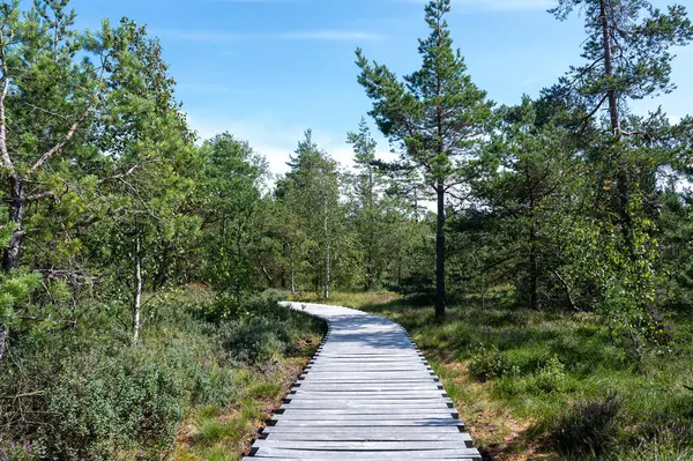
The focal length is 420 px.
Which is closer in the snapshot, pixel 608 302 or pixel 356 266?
pixel 608 302

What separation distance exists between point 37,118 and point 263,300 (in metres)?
13.0

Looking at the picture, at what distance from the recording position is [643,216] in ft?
37.6

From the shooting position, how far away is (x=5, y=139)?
564cm

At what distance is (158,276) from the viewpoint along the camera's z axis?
11586mm

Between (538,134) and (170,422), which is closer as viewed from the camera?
(170,422)

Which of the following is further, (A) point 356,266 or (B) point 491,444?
(A) point 356,266

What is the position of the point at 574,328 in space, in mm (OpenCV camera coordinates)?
(6534, 2812, 11945)

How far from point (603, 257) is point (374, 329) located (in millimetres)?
7315

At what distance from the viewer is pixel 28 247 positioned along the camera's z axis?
6.23 metres

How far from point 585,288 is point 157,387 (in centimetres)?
1323

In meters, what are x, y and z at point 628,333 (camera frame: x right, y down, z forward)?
(6.18, 2.25, 9.13)

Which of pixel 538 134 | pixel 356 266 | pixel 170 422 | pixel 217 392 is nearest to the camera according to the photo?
pixel 170 422

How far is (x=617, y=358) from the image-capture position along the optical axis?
8.62 metres

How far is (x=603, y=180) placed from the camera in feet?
33.2

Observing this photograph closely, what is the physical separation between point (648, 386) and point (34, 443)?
8937 mm

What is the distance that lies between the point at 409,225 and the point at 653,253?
92.0 ft

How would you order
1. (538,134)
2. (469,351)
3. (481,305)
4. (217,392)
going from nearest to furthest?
(217,392), (469,351), (538,134), (481,305)

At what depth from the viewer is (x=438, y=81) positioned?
16328 millimetres

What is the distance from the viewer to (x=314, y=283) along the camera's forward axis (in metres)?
35.6

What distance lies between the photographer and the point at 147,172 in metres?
7.04

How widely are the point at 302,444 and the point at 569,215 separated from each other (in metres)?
10.2

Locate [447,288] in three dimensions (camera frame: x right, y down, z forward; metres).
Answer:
(5.23, 2.99, 21.59)
